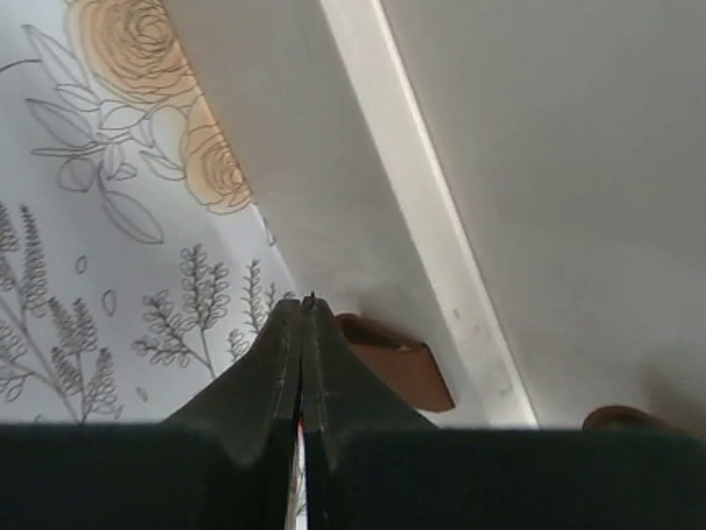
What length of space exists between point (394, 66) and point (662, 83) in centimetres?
4.9

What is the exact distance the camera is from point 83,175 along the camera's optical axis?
0.528ft

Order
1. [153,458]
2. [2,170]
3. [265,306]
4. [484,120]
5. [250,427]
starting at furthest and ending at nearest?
[265,306] → [2,170] → [484,120] → [250,427] → [153,458]

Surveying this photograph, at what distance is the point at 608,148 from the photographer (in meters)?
0.09

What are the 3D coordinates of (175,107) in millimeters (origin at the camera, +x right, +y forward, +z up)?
(-48, 170, 43)

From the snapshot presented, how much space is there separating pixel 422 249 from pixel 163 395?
3.87 inches

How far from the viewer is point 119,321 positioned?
175 mm

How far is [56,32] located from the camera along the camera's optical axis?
0.15 meters

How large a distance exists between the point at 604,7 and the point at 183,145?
12.1cm

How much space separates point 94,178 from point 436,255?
9.2 cm

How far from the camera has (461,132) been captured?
4.54 inches

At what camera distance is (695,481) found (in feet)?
0.11

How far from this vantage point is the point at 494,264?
13.0 centimetres

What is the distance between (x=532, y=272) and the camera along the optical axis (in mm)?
122

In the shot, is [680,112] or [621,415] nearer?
[680,112]

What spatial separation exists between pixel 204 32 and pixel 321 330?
0.268ft

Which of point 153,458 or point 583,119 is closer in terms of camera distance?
point 153,458

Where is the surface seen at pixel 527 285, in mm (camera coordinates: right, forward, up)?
(33, 125, -4)

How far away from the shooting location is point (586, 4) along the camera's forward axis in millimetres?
84

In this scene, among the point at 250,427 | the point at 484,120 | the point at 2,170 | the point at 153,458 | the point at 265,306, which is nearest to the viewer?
the point at 153,458

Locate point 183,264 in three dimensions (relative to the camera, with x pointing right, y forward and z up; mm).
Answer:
(-48, 181, 0)

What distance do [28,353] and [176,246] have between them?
4.7cm

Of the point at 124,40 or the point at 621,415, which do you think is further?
the point at 124,40
